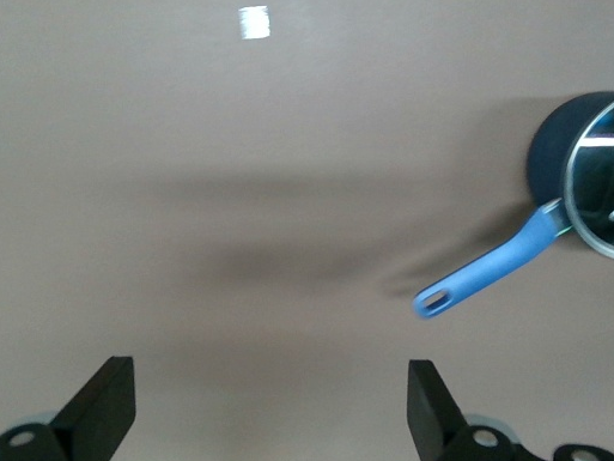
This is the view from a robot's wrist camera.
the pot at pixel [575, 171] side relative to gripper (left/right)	right
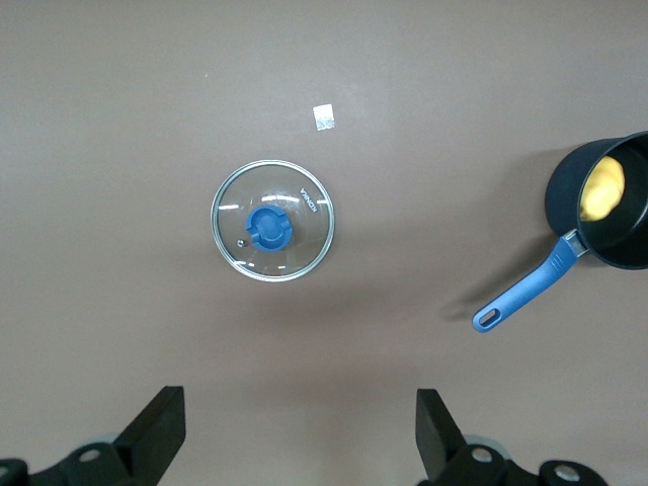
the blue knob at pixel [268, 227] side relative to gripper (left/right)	left
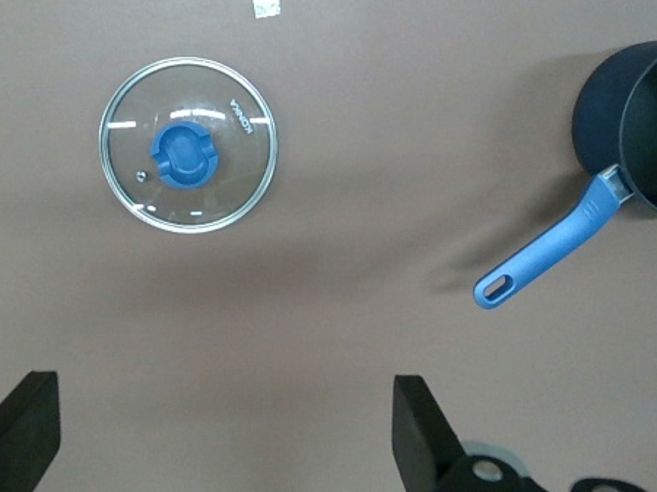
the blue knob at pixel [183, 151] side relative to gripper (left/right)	left
